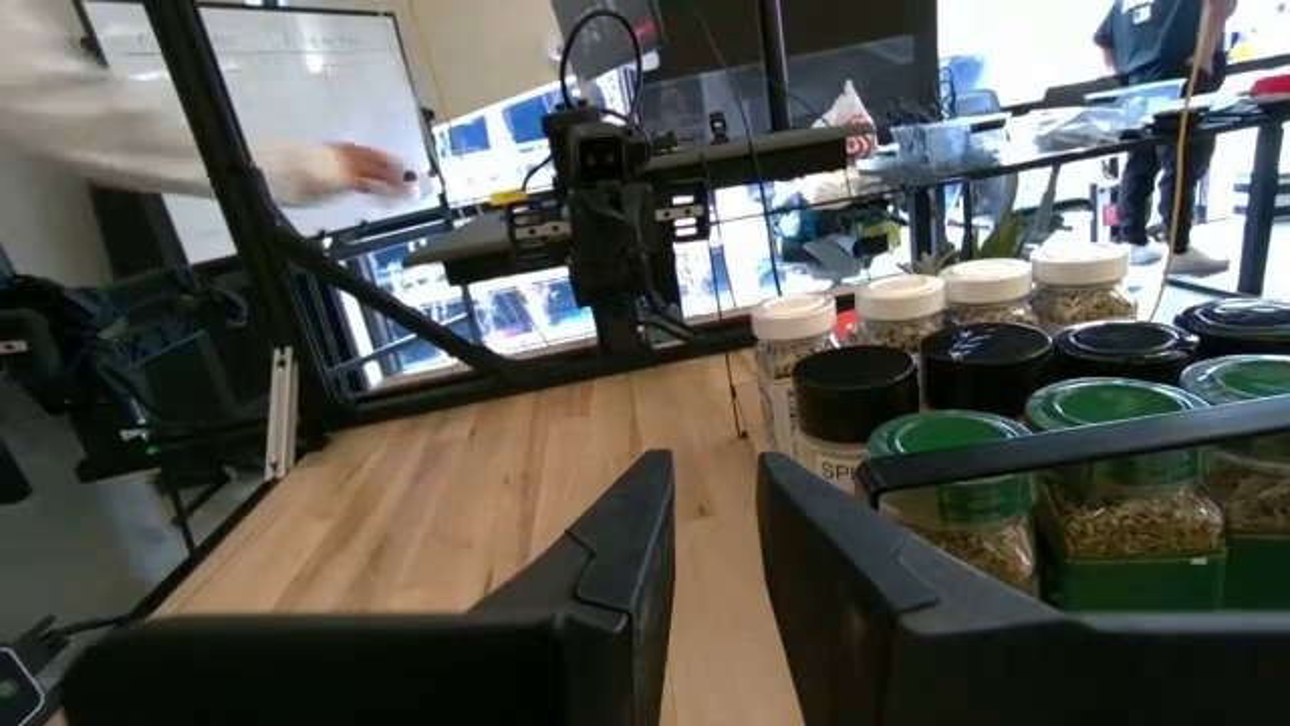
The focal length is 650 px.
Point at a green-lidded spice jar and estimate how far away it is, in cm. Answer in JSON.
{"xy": [970, 515], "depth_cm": 16.0}
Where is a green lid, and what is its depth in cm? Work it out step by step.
Pixel: (1085, 402)
Edges: (1026, 410), (1180, 389)
Apparent size = sqrt((1180 - 1026)**2 + (410 - 389)**2) = 155 px
Actual size ~ 4.3 cm
Depth = focal length * actual size / apparent size = 650 * 4.3 / 155 = 18.0 cm
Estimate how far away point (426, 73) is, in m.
3.15
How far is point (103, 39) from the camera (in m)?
2.16
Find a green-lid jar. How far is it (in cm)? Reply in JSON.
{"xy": [1135, 511], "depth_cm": 17.1}
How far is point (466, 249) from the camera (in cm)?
104.9
